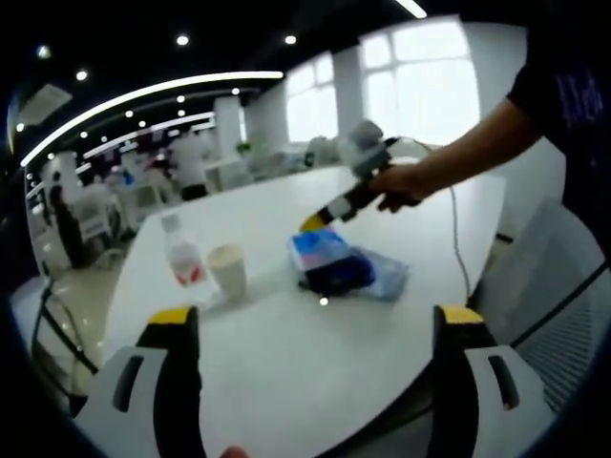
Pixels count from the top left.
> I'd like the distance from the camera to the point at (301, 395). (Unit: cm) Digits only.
17.0
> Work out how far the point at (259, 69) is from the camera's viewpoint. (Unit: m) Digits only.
3.812
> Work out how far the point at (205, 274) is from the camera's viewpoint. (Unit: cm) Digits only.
29.4
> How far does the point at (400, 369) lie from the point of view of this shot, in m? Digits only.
0.185
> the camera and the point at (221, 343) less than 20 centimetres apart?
no
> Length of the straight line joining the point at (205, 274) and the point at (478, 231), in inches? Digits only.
27.3
